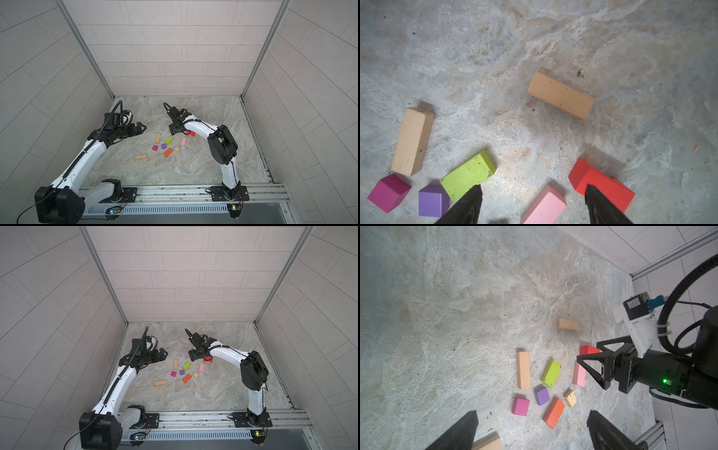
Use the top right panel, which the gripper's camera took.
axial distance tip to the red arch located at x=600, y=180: 31 millimetres
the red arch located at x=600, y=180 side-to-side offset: 74 millimetres to the right
